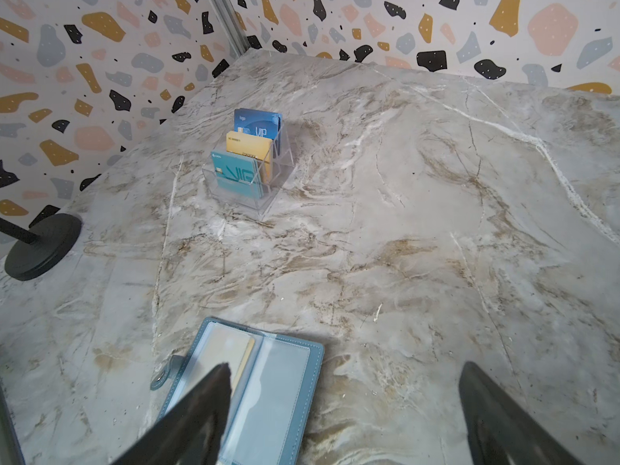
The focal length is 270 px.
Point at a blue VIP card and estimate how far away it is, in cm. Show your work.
Position in the image: (236, 169)
Edge pixels: (232, 191), (241, 155)
Span in pixels = √((241 - 232)² + (191 - 155)²) = 37 px
Physical span ≈ 5.6 cm
Distance = focal length · physical span / span in pixels = 270 · 5.6 / 37 = 40.9 cm
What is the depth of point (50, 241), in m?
0.43
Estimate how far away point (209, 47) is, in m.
0.68
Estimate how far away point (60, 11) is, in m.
0.47
